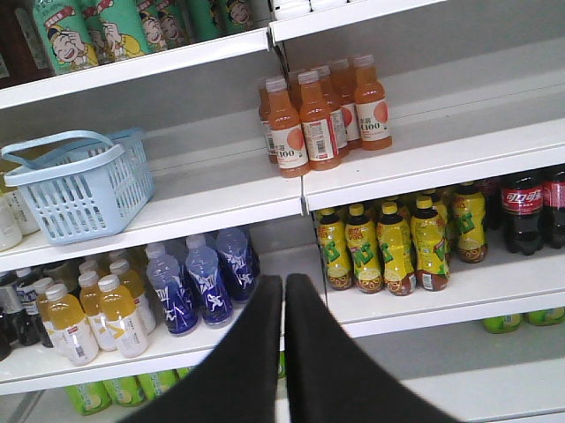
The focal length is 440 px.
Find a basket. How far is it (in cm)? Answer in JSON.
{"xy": [85, 189], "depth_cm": 77.6}
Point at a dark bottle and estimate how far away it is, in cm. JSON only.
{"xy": [523, 202], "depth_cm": 92.1}
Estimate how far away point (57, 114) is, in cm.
111.7
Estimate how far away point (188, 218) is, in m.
0.828
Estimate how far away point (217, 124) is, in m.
1.107
